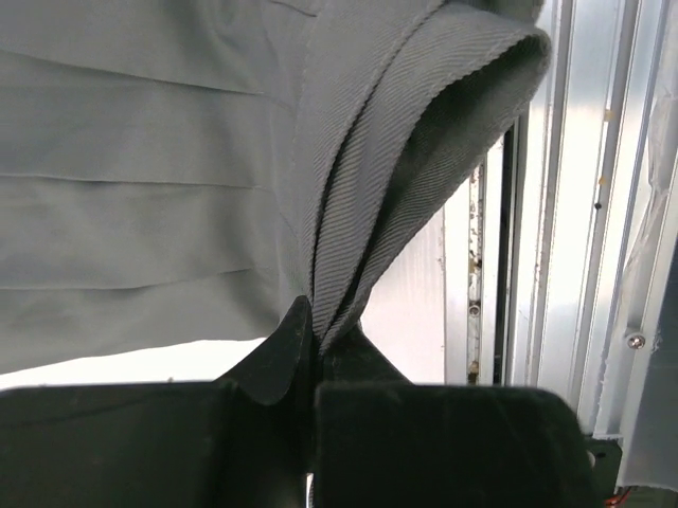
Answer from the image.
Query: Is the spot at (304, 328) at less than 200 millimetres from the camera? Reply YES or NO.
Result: YES
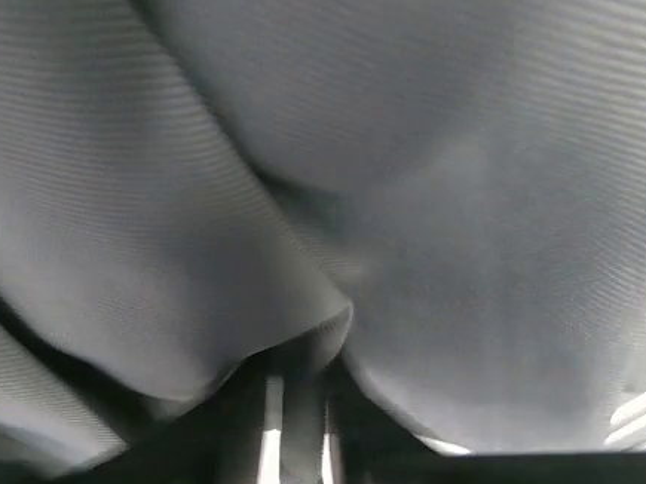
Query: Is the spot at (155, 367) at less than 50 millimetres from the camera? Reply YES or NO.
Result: NO
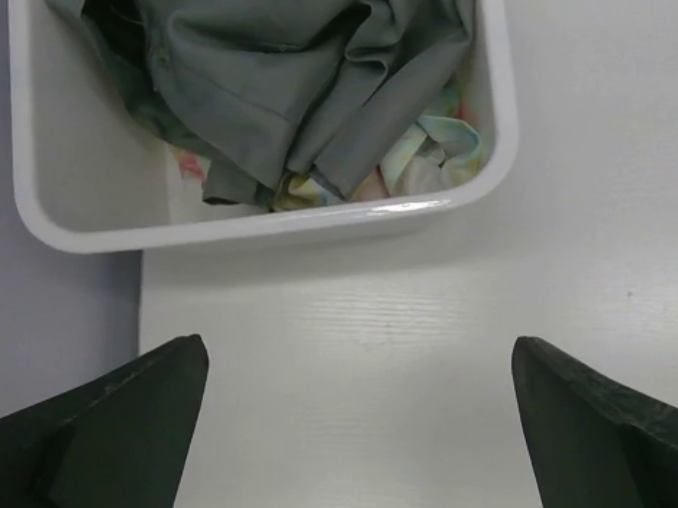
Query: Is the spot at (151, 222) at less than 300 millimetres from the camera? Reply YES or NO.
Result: NO
